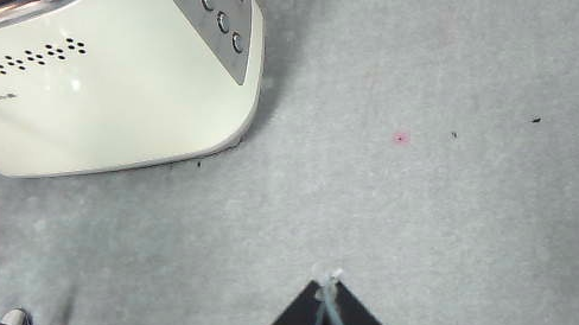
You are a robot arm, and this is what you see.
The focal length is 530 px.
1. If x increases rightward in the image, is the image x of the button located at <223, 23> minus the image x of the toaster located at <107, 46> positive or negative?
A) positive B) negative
A)
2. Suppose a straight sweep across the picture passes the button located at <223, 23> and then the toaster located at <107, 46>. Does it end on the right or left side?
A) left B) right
A)
